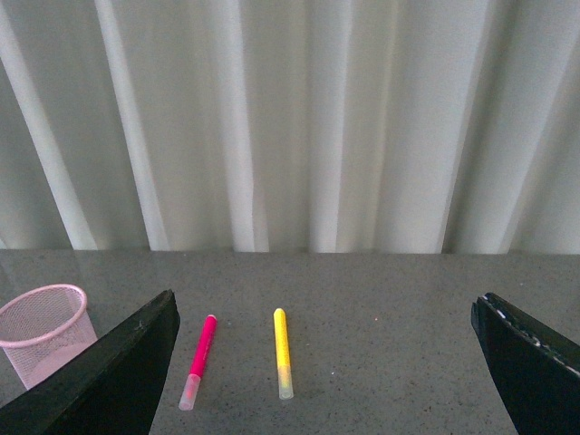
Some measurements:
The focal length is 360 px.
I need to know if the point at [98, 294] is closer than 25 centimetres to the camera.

no

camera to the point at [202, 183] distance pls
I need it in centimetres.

63.7 centimetres

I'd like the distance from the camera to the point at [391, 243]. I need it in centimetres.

67.4 centimetres

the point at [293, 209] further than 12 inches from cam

yes

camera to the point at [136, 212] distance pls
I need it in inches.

26.6 inches

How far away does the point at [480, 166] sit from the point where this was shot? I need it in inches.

23.3 inches

